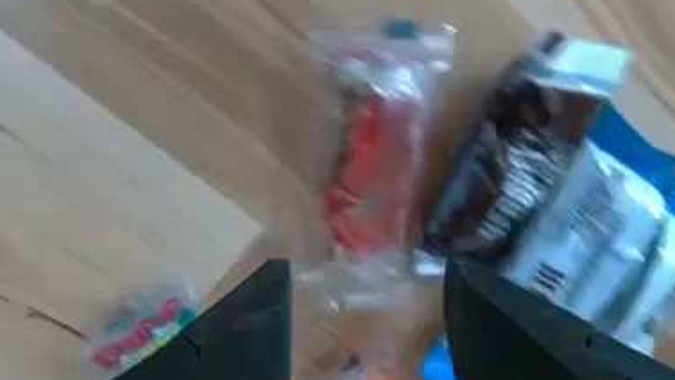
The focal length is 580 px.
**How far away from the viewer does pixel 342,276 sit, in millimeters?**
Roughly 166 millimeters

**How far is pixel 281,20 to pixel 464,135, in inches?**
Roughly 2.3 inches

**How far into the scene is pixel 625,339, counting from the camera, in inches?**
Roughly 6.6 inches

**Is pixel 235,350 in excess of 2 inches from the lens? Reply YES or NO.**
YES

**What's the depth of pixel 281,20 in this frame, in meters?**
Roughly 0.144 meters

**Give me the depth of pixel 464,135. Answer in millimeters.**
Roughly 161 millimeters

